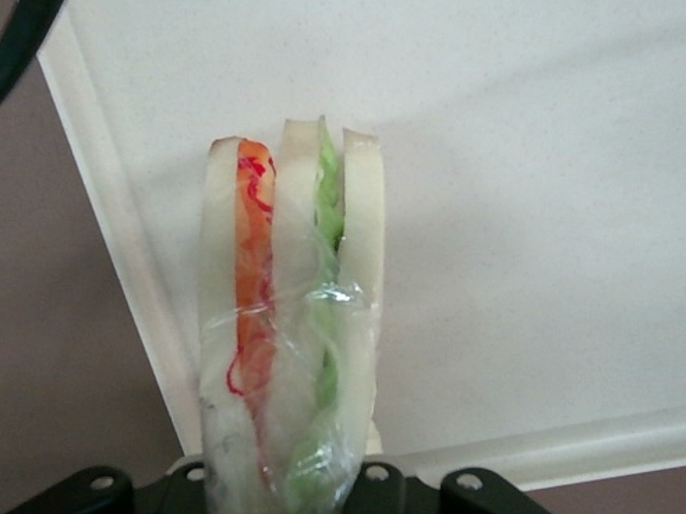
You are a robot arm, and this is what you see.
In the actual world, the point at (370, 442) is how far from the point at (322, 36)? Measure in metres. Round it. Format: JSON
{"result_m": 0.13}
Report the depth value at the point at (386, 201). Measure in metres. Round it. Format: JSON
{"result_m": 0.20}
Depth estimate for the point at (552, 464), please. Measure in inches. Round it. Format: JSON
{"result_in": 9}
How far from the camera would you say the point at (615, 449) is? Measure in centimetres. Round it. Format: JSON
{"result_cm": 22}
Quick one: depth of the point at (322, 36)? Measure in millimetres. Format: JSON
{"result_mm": 187}
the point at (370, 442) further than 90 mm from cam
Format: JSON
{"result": true}
